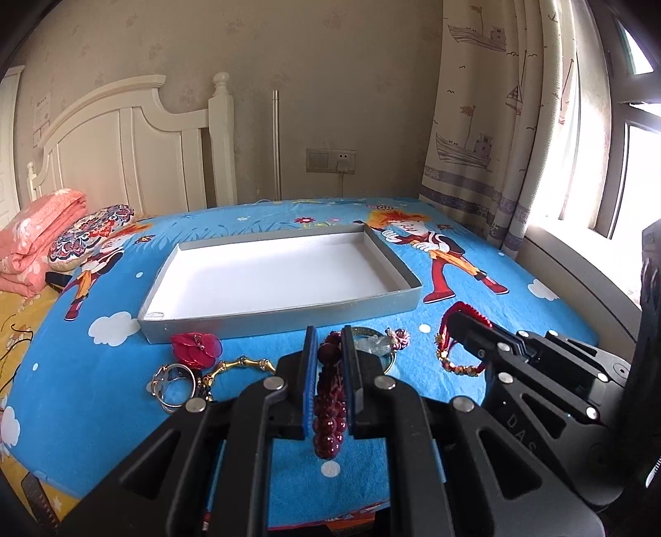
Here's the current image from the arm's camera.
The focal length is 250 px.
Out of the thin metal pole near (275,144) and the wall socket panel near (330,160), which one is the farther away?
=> the wall socket panel
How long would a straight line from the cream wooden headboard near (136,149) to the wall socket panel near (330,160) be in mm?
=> 788 mm
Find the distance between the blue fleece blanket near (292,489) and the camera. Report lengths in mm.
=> 116 mm
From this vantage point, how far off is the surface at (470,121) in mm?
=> 497 mm
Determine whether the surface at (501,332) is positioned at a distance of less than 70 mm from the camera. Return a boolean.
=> false
